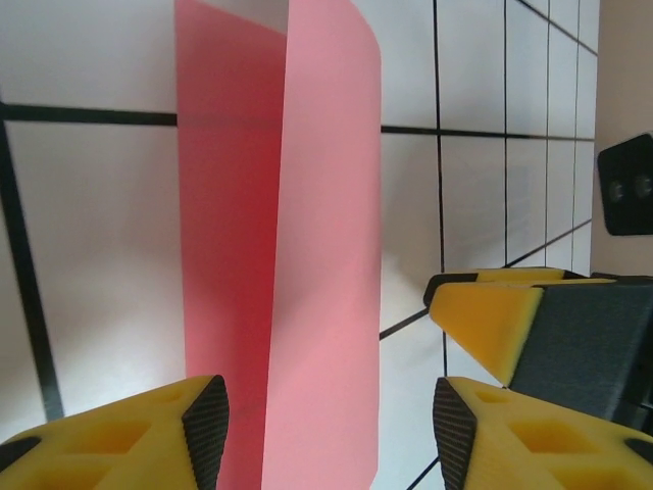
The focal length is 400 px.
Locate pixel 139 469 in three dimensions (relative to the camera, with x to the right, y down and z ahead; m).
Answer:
(-0.026, 0.031, 0.055)

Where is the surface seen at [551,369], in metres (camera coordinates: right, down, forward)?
(0.074, 0.040, 0.131)

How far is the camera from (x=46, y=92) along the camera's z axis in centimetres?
9.6

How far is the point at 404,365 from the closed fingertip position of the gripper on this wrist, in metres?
0.135

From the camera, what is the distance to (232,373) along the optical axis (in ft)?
0.458

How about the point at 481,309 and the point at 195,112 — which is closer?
the point at 195,112

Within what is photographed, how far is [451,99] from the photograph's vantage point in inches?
9.29

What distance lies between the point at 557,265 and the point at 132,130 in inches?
17.00

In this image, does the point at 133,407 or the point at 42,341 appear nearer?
the point at 133,407

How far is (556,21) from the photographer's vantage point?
0.366m

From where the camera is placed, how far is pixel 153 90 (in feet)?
0.375

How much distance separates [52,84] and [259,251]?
0.250ft

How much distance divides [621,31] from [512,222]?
1.276 feet

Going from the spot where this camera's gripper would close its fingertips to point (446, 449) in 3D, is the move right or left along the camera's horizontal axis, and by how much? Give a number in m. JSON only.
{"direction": "right", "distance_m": 0.024}

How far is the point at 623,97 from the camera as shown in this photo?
517mm

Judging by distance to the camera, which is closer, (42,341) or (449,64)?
(42,341)

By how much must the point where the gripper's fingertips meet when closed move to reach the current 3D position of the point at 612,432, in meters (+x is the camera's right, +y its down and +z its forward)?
(0.045, -0.004, -0.029)

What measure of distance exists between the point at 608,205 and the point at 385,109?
11.4 cm

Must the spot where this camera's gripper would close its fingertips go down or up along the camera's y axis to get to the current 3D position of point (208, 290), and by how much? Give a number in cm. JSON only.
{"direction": "up", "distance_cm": 2.0}

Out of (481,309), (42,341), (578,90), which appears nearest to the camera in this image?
(42,341)

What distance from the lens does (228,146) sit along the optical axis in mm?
133

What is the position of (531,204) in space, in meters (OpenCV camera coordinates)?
(0.179, -0.037, 0.347)

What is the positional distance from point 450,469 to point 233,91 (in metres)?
0.123

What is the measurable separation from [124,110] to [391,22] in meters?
0.137

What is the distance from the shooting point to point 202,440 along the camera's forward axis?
79 mm

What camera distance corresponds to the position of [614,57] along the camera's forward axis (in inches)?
20.22

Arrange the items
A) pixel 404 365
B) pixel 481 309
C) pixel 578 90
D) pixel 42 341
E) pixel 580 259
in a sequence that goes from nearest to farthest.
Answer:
pixel 42 341, pixel 481 309, pixel 404 365, pixel 578 90, pixel 580 259
